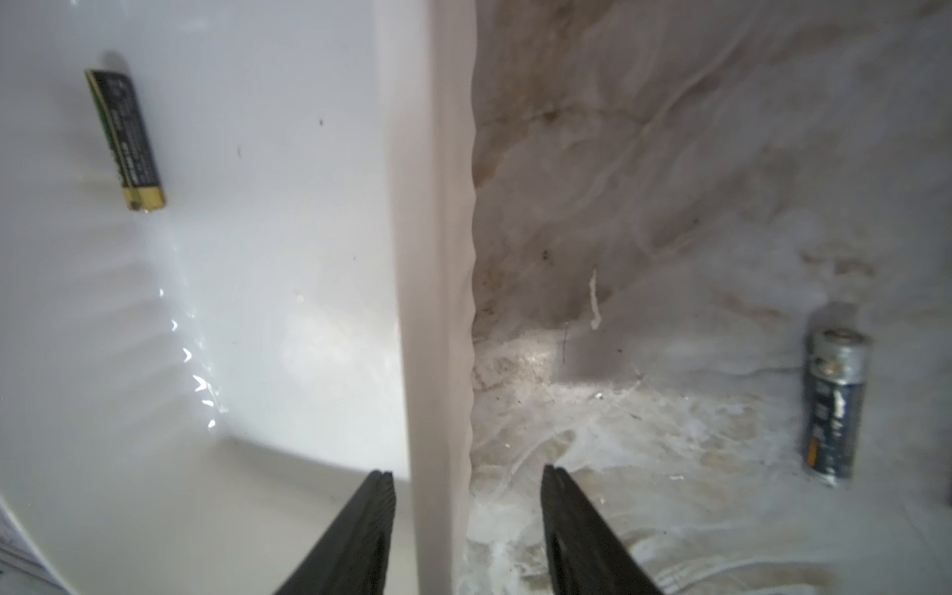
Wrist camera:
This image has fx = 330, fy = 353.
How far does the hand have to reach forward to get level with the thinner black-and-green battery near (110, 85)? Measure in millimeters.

64 mm.

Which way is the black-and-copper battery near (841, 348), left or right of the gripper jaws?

Right.

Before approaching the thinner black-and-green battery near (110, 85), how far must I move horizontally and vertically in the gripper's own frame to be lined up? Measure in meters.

Left: 0.120 m, then up: 0.097 m.

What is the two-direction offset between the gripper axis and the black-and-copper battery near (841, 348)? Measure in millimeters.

Right: 91 mm, then up: 40 mm.

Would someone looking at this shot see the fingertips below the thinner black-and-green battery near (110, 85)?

Yes.

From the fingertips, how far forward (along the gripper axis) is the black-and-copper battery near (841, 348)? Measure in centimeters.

0.6 cm.

